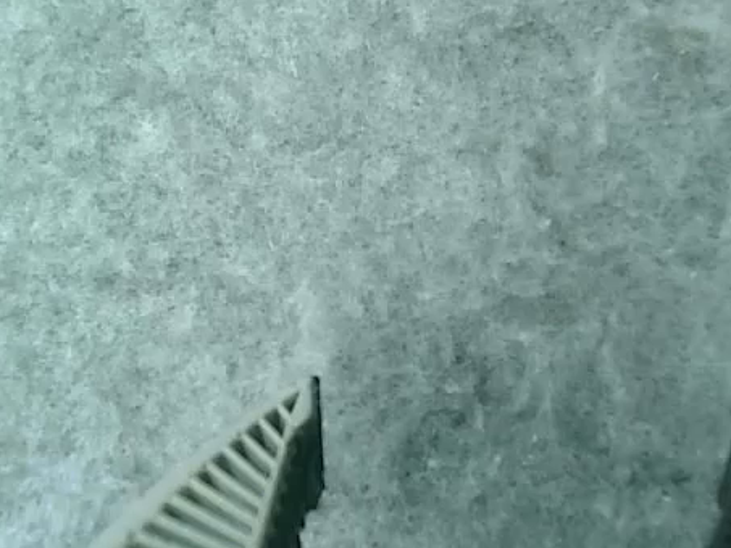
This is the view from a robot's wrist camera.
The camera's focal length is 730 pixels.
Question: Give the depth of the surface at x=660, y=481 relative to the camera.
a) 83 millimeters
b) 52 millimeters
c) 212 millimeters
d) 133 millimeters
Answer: d) 133 millimeters

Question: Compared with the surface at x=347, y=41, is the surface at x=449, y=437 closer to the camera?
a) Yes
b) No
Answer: a) Yes

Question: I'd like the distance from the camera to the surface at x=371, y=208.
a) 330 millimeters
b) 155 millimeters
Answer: b) 155 millimeters

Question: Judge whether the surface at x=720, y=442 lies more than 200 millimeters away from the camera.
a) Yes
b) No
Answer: b) No

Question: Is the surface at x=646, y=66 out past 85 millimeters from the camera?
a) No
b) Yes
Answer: b) Yes

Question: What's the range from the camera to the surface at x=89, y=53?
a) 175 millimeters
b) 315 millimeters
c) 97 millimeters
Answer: a) 175 millimeters

